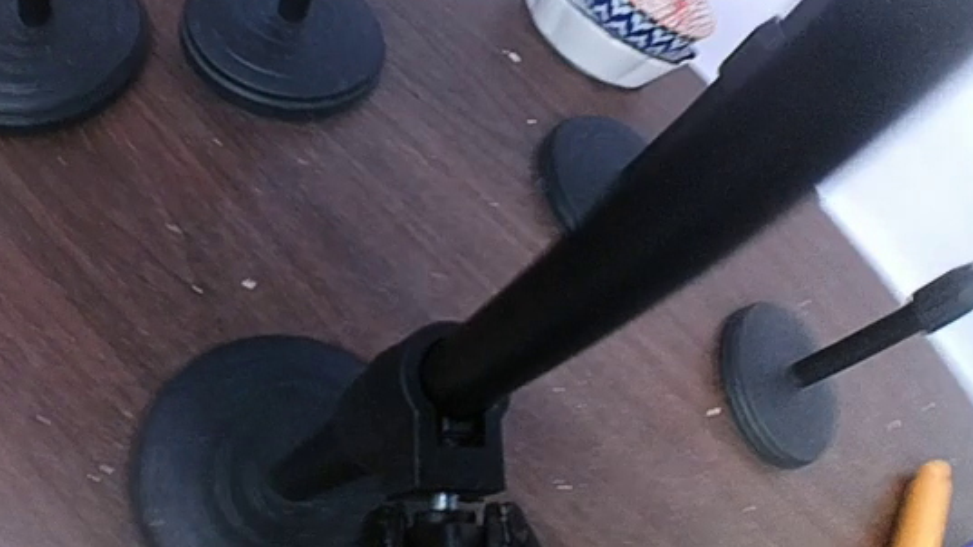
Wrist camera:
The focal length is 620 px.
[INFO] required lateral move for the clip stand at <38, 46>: left
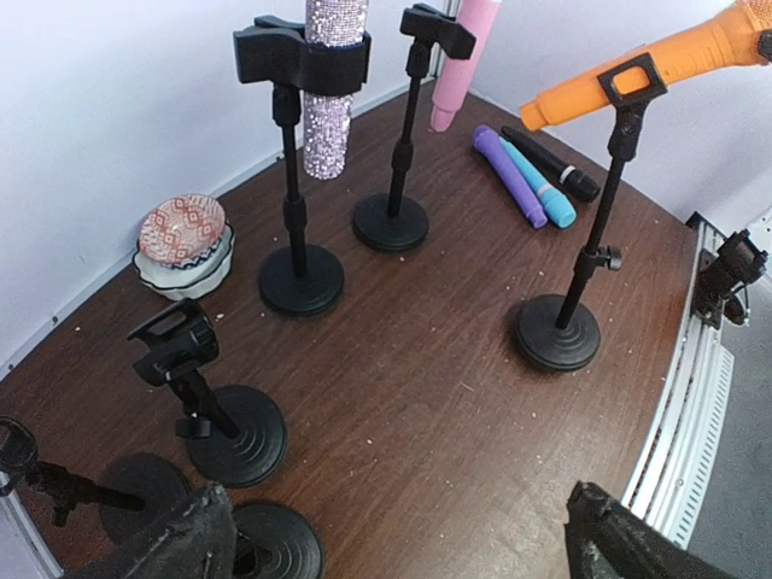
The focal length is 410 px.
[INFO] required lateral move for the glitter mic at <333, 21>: left
